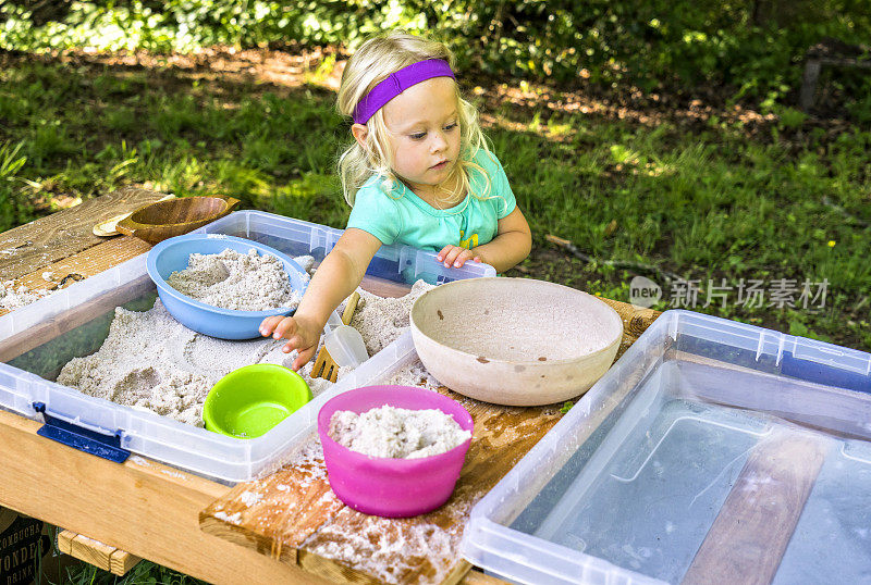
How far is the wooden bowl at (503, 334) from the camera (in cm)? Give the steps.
Edges: (410, 327), (622, 338)
Real size ≈ 37.4 cm
Size in the image = √((622 - 410)² + (338 - 327)²) = 212 px
Focal length ≈ 850 px
Distance = focal length × real size / size in the image = 850 × 37.4 / 212 = 150.0 cm
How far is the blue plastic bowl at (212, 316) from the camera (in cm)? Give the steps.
Edges: (146, 262), (291, 310)
Real size ≈ 28.1 cm
Size in the image = √((291 - 146)² + (310 - 262)²) = 153 px
Distance = focal length × real size / size in the image = 850 × 28.1 / 153 = 156.1 cm
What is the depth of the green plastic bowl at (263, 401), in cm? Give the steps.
Edges: (207, 430), (291, 370)
Real size ≈ 15.9 cm
Size in the image = √((291 - 207)² + (430 - 370)²) = 103 px
Distance = focal length × real size / size in the image = 850 × 15.9 / 103 = 131.2 cm
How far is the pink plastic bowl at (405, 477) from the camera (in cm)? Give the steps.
Edges: (317, 429), (473, 429)
Real size ≈ 18.6 cm
Size in the image = 473 - 317 = 156 px
Distance = focal length × real size / size in the image = 850 × 18.6 / 156 = 101.3 cm
